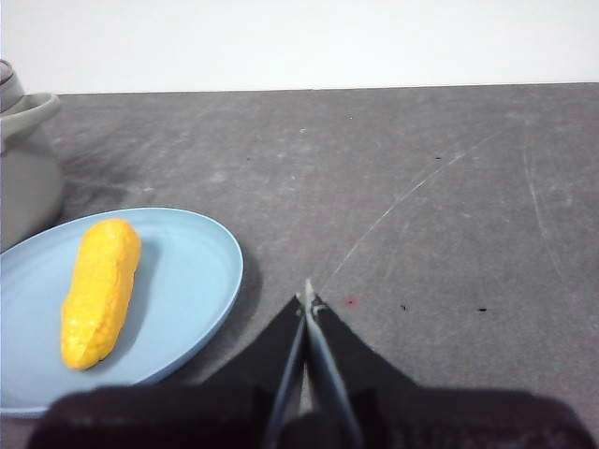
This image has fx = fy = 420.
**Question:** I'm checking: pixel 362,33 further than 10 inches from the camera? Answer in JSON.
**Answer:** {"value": true}

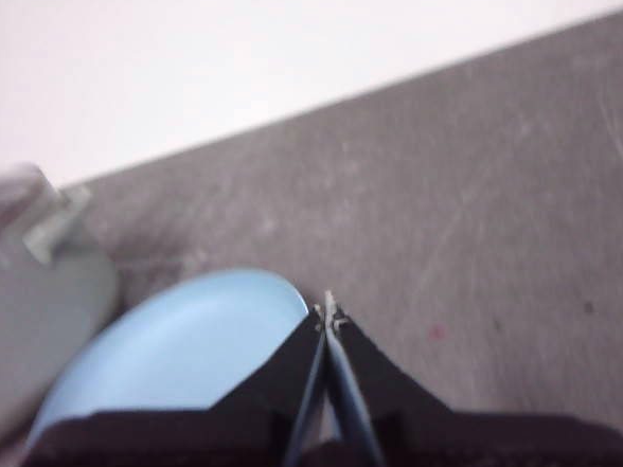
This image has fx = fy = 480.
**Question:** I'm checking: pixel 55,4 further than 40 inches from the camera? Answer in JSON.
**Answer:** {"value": false}

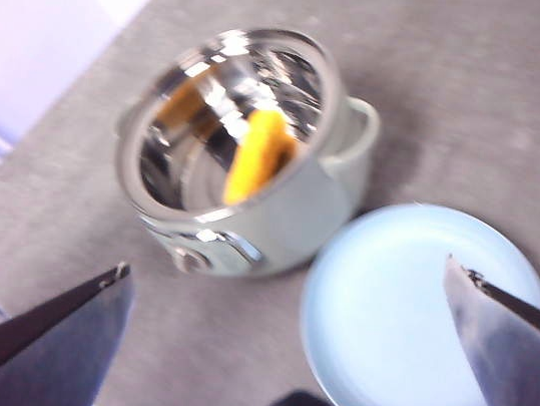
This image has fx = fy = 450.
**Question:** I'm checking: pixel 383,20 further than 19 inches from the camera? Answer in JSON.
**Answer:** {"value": true}

